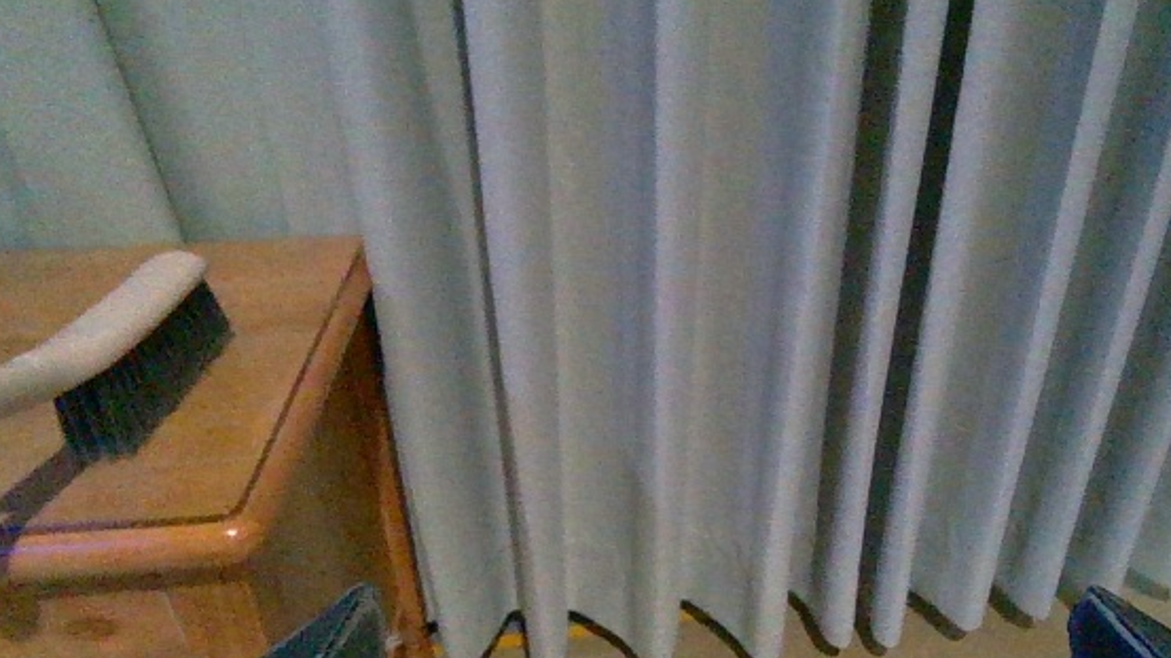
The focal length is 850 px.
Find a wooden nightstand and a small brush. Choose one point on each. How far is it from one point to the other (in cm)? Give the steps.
Wooden nightstand: at (140, 576), depth ≈ 40.9 cm
Small brush: at (128, 360), depth ≈ 44.4 cm
Difference in the image plane ≈ 11.2 cm
Depth difference = 44.4 − 40.9 = 3.5 cm
Distance = √(difference in the image plane² + depth difference²) = √(11.2² + 3.5²) = 11.7 cm
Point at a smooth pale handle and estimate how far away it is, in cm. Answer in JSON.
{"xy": [89, 345], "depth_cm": 40.6}
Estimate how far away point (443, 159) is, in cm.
69.6
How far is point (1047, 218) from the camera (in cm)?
76.6
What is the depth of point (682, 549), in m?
0.94
